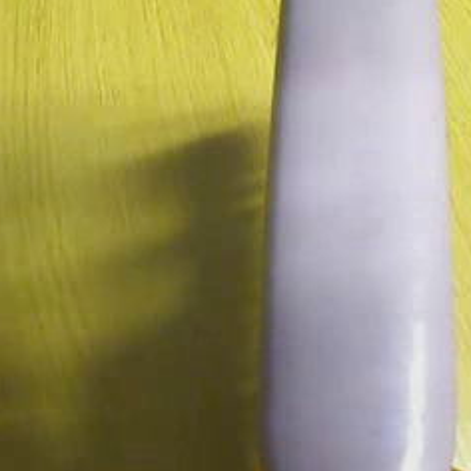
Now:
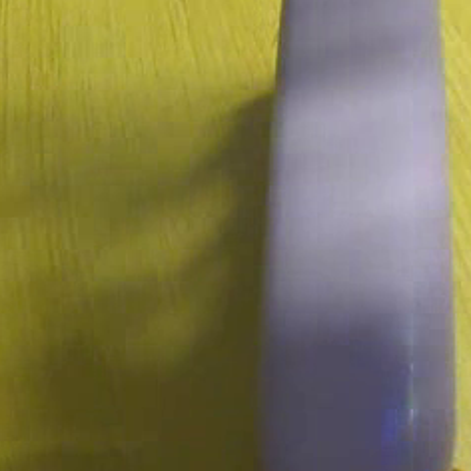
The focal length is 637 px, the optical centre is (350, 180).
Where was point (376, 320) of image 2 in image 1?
moved
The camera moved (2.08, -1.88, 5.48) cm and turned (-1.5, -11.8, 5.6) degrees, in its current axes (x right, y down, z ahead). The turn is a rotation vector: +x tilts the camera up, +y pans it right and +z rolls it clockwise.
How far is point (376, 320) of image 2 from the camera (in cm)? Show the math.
Same point in image 1: it moved, so can't triangulate
Depth ≈ 10.9 cm
